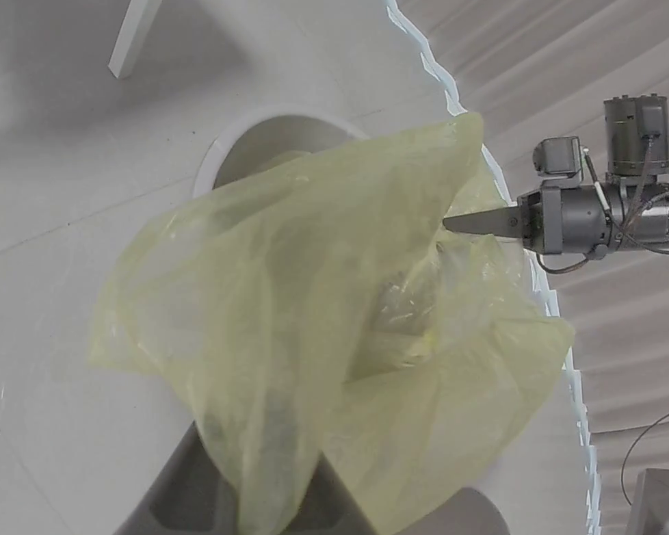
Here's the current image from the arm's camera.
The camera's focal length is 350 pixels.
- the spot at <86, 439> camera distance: 287 mm
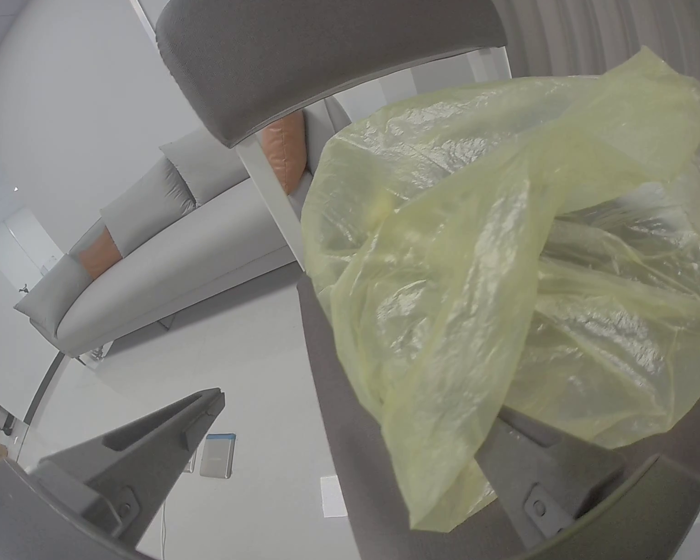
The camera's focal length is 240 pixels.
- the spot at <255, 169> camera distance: 228 mm
